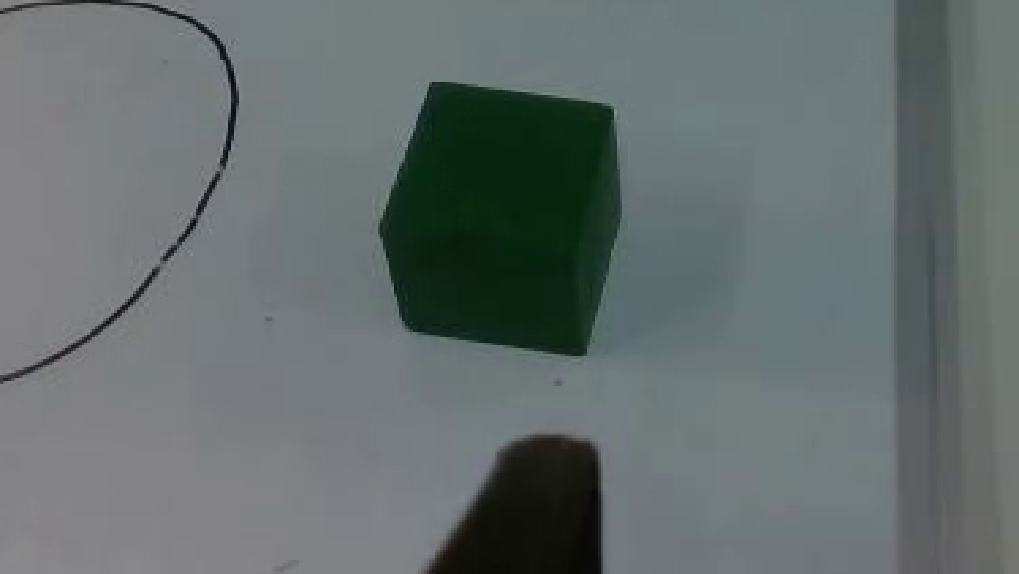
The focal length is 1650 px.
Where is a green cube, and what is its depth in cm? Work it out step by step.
Pixel: (501, 216)
Edges: (483, 341), (518, 94)
Span in pixels = sqrt((518 - 483)^2 + (341 - 94)^2) = 249 px
Physical span ≈ 6.5 cm
Depth = focal length * physical span / span in pixels = 1650 * 6.5 / 249 = 43.1 cm
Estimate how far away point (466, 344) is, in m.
0.43
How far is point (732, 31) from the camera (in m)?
0.51
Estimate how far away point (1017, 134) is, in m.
0.48
